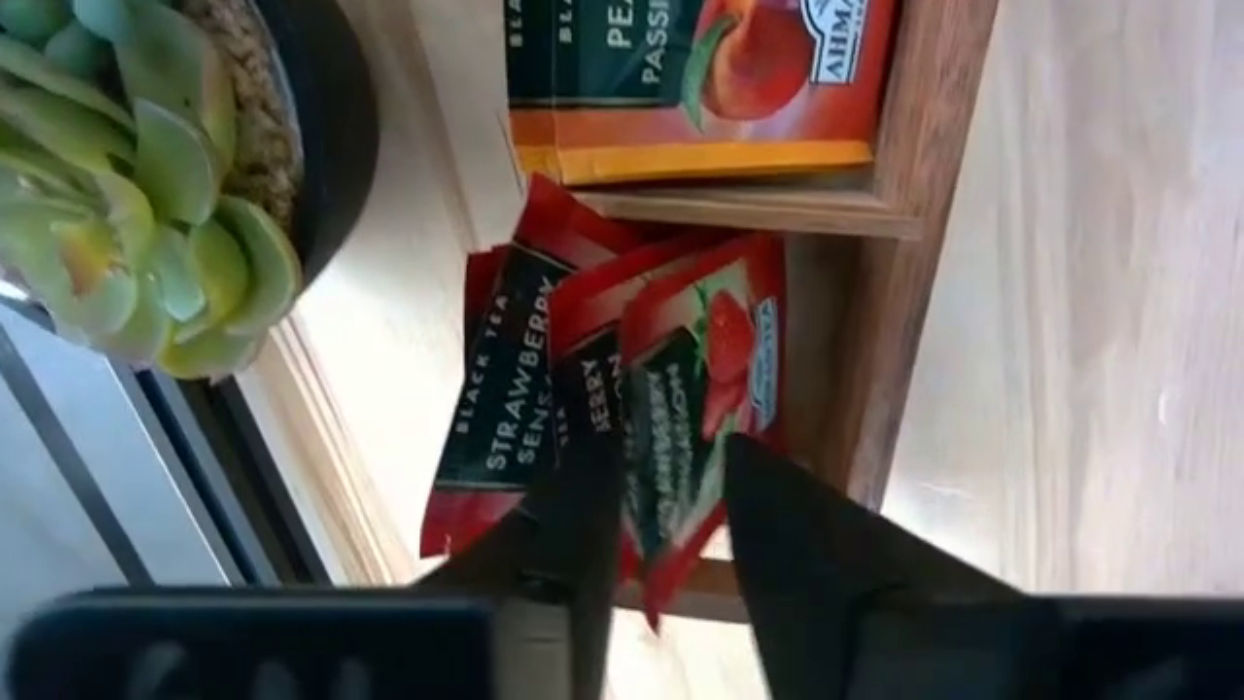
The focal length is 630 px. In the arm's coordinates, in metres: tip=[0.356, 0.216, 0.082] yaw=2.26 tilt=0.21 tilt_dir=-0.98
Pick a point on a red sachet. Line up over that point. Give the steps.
Red sachet: at (681, 525)
Spot straight below the gripper: (684, 465)
Error right in the image: about 0.000 m
Error up in the image: about -0.011 m
Image right, in the arm's axes = (cos(yaw), sin(yaw)) = (cos(2.26), sin(2.26)) = (-0.636, 0.772)
Image up, in the arm's axes = (-sin(yaw), cos(yaw)) = (-0.772, -0.636)
Move = error right * image right + error up * image up = 0.000 * (-0.636, 0.772) + (-0.011) * (-0.772, -0.636) = (0.008, 0.007) m
New position = tip + move = (0.356, 0.216) + (0.008, 0.007) = (0.364, 0.223) m
Length of the move = sqrt(0.008^2 + 0.007^2) = 0.011 m
Lined up already (within 0.02 m)? 0.011 < 0.02, so yes
